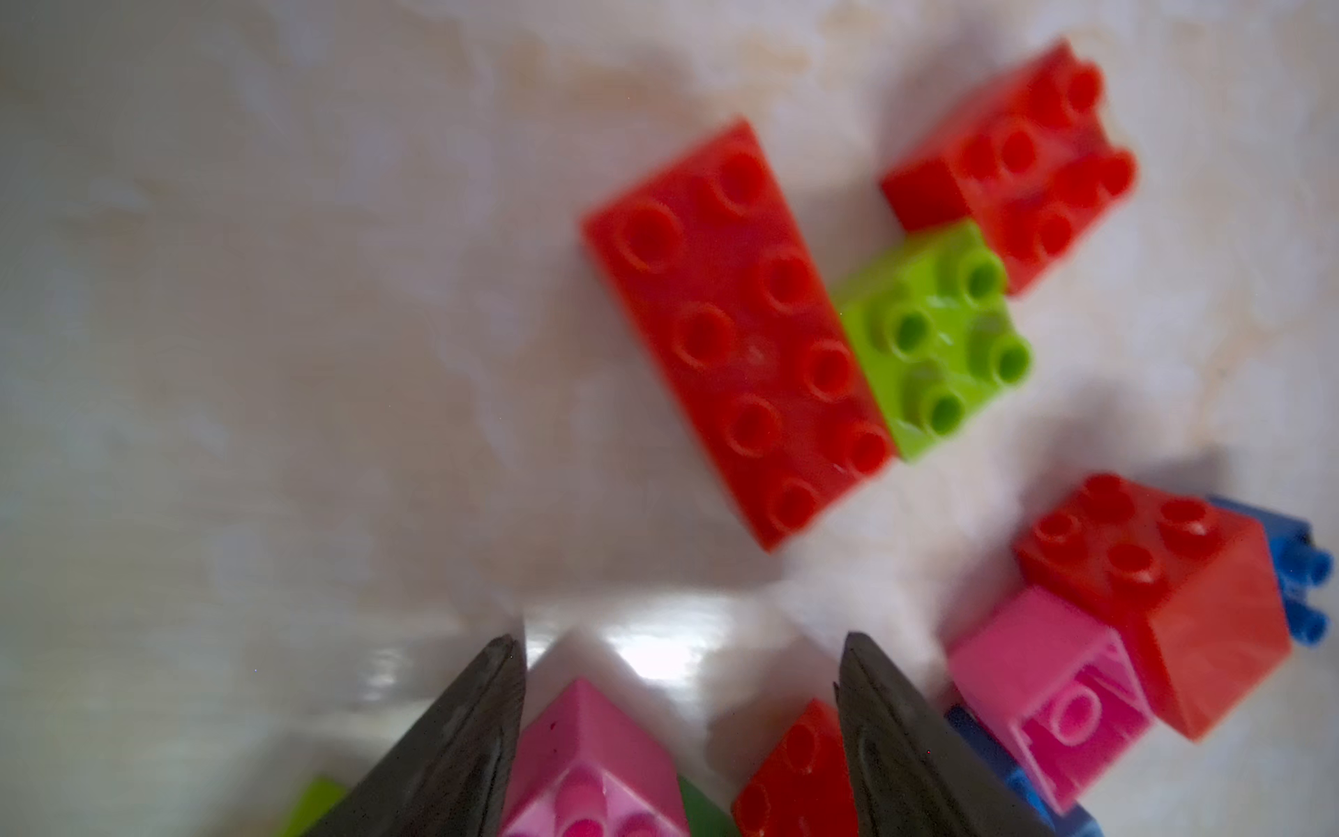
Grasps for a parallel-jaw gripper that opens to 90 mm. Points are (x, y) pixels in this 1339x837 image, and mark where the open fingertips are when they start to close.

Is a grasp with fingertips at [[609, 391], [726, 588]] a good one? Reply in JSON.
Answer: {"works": false, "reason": "slips"}

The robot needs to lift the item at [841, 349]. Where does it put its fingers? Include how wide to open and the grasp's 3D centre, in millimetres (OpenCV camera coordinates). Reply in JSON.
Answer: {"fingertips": [[845, 209], [936, 456]], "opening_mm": 56, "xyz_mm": [46, -12, 99]}

